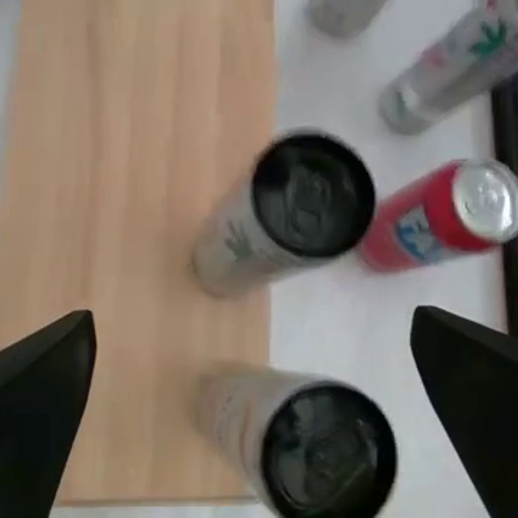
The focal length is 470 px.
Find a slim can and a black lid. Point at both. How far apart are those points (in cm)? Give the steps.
Slim can: at (455, 215), depth ≈ 29.9 cm
Black lid: at (314, 194), depth ≈ 19.0 cm
Gap in the image plane ≈ 11.5 cm
Depth gap = 29.9 − 19.0 = 10.9 cm
Total distance = √(gap in the image plane² + depth gap²) = √(11.5² + 10.9²) = 15.8 cm
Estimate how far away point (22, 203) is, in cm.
31.4
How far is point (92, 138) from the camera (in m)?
0.332
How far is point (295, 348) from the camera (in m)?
0.387
